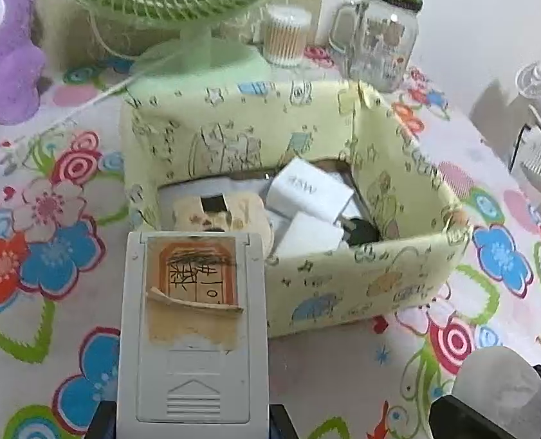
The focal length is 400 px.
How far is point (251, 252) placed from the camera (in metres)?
0.12

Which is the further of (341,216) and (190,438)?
(341,216)

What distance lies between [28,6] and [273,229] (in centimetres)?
35.4

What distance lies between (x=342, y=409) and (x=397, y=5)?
1.405ft

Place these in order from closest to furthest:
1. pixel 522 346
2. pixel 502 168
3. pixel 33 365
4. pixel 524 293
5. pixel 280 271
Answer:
pixel 280 271
pixel 33 365
pixel 522 346
pixel 524 293
pixel 502 168

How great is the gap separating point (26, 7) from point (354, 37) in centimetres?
38.3

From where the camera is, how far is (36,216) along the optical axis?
0.983ft

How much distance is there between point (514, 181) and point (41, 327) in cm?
54.7

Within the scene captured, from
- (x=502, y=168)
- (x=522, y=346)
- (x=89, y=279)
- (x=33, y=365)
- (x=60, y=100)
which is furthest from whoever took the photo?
(x=502, y=168)

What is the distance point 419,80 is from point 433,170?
1.240 feet

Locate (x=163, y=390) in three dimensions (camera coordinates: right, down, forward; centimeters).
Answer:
(-2.9, 4.7, 9.9)

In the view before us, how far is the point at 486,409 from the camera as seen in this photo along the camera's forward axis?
0.12 metres

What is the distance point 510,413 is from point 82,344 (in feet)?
0.83

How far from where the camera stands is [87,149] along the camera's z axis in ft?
1.18

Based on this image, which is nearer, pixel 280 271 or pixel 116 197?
pixel 280 271

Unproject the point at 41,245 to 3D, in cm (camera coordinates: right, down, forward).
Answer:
(-18.4, 1.4, 28.2)

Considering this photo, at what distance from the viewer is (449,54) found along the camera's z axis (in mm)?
674

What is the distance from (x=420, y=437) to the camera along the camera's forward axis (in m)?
0.23

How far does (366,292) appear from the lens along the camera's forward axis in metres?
0.23

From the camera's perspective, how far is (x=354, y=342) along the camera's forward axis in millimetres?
272

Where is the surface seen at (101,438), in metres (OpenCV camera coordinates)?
(-0.041, 0.054, 0.081)

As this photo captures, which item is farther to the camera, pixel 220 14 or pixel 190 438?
pixel 220 14

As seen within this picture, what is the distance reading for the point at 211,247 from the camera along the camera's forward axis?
0.12m
